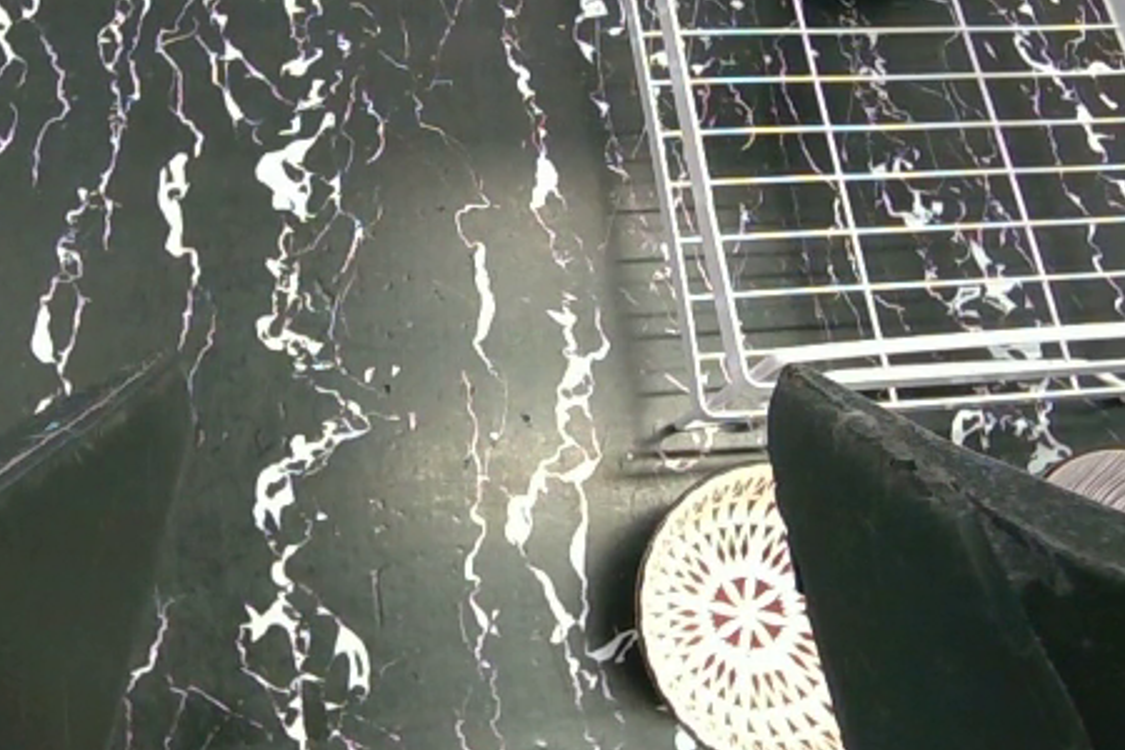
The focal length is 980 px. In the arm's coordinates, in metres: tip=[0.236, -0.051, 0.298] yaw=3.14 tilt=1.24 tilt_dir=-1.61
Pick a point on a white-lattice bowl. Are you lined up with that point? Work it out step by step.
White-lattice bowl: at (736, 628)
Spot straight below the gripper: (411, 545)
Gap right in the picture ≈ 0.135 m
Gap up in the picture ≈ -0.033 m
Picture right, in the arm's axes = (cos(yaw), sin(yaw)) = (cos(3.14), sin(3.14)) = (-1.000, 0.002)
Picture up, in the arm's axes = (-sin(yaw), cos(yaw)) = (-0.002, -1.000)
Move = gap right · picture right + gap up · picture up = 0.135 · (-1.000, 0.002) + (-0.033) · (-0.002, -1.000) = (-0.135, 0.033) m
Goal = tip + move = (0.236, -0.051) + (-0.135, 0.033) = (0.101, -0.018) m
Distance to move = √((-0.135)² + 0.033²) = 0.139 m
Lined up (within 0.02 m)? 0.139 ≥ 0.02, so no
